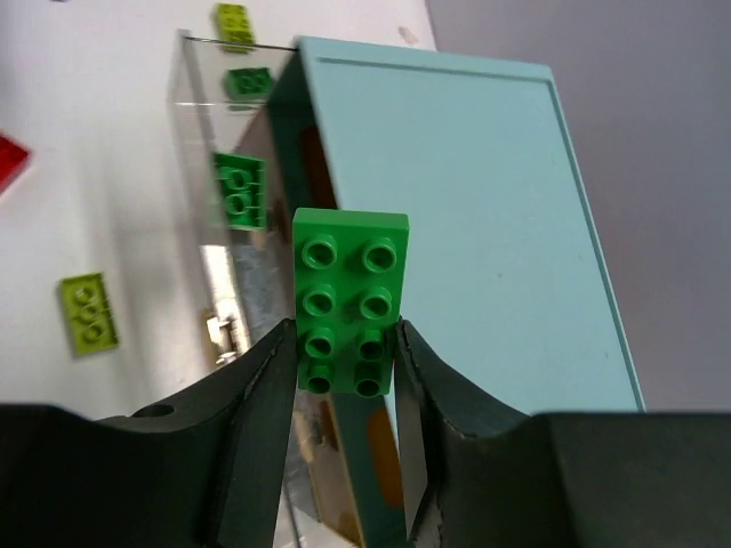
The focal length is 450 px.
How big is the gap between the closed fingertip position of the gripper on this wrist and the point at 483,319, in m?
0.167

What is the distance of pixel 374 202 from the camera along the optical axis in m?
0.266

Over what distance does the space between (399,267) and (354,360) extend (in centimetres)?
3.6

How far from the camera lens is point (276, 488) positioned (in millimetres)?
111

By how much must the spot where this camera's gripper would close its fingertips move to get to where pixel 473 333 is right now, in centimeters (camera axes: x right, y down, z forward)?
(7.5, 1.8, 13.7)

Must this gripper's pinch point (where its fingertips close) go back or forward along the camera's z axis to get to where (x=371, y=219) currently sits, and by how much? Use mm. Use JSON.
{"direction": "back", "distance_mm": 26}

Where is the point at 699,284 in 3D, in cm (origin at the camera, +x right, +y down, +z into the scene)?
(31.8, 0.4, 42.2)

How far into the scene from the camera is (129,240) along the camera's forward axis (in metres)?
0.408

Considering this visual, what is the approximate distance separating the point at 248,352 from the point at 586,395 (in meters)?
0.298

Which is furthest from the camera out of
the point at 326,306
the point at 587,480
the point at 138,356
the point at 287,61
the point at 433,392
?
the point at 138,356

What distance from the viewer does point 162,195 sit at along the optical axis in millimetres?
430

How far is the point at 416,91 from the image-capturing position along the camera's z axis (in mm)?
299

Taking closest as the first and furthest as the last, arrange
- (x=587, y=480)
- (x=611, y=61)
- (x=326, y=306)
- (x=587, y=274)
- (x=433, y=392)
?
1. (x=587, y=480)
2. (x=433, y=392)
3. (x=326, y=306)
4. (x=587, y=274)
5. (x=611, y=61)

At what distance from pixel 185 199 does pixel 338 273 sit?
1.197ft

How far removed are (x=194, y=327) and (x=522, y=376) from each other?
295 millimetres

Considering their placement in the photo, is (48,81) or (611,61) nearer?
(48,81)

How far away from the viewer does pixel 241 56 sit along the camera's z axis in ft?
0.857

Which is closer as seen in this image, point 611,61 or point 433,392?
point 433,392

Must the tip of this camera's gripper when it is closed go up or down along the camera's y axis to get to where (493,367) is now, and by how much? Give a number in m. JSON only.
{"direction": "down", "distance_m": 0.040}

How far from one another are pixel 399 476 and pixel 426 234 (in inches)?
6.72

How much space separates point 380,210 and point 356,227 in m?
0.151

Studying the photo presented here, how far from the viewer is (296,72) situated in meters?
0.287

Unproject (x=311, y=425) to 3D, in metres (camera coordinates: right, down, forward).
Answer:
(-0.041, 0.109, 0.336)

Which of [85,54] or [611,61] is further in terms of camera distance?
[611,61]

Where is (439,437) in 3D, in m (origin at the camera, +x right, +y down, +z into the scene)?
(0.011, 0.023, 0.065)

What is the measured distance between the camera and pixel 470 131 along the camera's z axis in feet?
1.046

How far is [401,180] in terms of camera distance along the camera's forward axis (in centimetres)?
27.9
